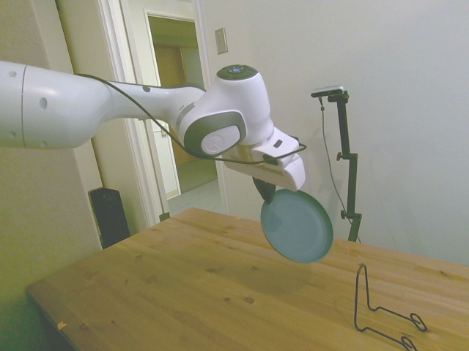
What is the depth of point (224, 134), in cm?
47.4
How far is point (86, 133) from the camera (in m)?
0.406
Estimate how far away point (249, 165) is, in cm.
62.3
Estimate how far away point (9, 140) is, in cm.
36.0
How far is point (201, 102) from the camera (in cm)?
47.2
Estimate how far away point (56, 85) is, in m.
0.360
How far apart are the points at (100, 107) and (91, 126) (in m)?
0.032
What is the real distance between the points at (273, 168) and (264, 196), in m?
0.125
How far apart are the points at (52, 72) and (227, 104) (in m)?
0.245
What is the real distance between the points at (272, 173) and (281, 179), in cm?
2.2
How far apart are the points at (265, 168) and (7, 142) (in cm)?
42.2
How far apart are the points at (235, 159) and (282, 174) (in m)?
0.120
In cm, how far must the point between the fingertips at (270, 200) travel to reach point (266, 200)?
1.6
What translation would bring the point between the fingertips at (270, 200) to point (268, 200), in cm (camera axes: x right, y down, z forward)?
-0.6, -0.2, -1.9
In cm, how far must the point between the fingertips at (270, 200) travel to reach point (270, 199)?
2.8
